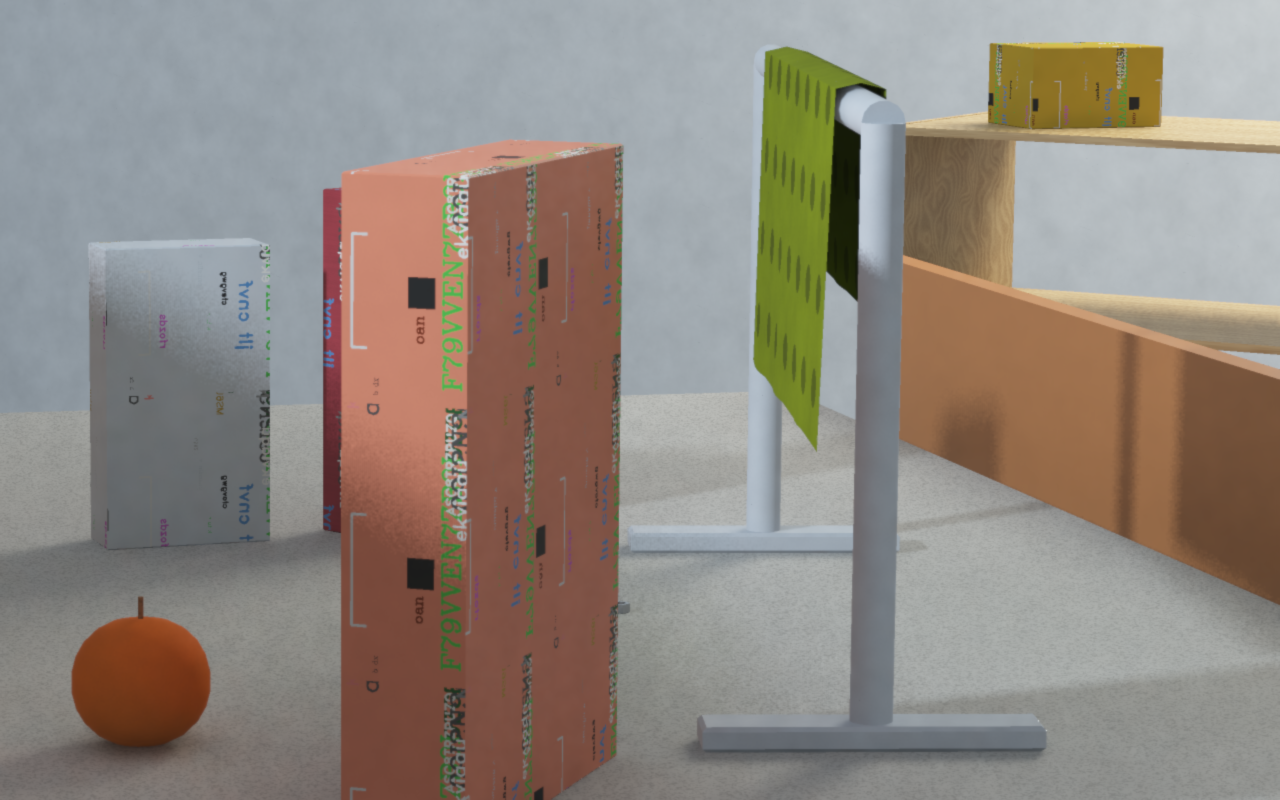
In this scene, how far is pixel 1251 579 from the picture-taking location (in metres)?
2.35

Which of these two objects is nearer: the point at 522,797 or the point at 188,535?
the point at 522,797

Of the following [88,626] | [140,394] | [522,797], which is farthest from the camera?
[140,394]

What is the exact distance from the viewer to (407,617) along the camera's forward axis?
1583mm

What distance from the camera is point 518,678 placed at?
1640mm

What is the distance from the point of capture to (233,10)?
5.70m

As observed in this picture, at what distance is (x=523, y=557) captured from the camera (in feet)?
5.37

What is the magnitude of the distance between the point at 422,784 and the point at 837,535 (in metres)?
0.74

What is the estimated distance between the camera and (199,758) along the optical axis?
69.28 inches

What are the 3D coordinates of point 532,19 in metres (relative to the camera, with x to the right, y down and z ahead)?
(-0.152, -0.537, 5.457)

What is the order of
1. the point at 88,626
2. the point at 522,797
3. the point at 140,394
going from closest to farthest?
the point at 522,797 < the point at 88,626 < the point at 140,394

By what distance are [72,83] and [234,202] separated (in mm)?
338

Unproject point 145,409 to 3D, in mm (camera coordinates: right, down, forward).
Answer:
(-291, 6, 2272)

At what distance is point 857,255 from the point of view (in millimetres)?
1973

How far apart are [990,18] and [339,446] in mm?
2913

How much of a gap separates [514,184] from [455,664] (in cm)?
20.0

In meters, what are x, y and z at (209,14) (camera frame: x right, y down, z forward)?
(-0.637, -0.570, 5.717)

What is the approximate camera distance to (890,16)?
5193 mm

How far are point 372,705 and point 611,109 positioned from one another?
3.86 meters

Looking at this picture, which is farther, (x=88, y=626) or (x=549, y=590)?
(x=88, y=626)

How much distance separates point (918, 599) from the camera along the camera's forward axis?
2.16 m

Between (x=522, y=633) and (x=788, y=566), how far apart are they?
62.4 centimetres

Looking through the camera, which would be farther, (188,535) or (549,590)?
(188,535)
